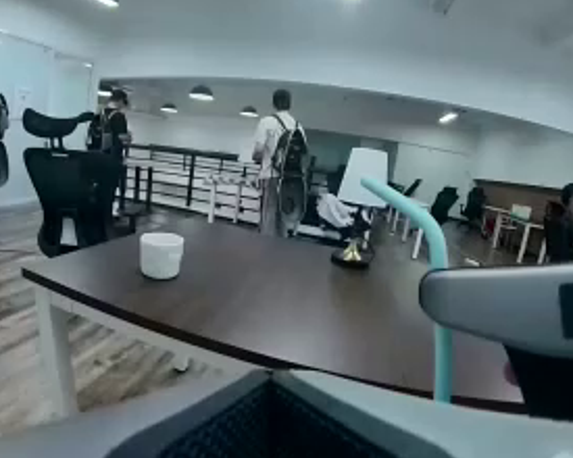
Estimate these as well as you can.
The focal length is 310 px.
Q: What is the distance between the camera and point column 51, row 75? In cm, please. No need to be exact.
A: Approx. 359 centimetres
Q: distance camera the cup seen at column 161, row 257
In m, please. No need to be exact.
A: Approx. 0.65 metres
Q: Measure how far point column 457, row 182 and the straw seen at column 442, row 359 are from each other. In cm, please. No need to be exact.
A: Approx. 562 centimetres
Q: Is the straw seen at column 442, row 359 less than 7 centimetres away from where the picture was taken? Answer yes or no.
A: No
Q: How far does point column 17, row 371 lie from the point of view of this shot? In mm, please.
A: Approx. 1062 millimetres
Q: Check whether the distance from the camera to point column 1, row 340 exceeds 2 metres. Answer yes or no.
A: No
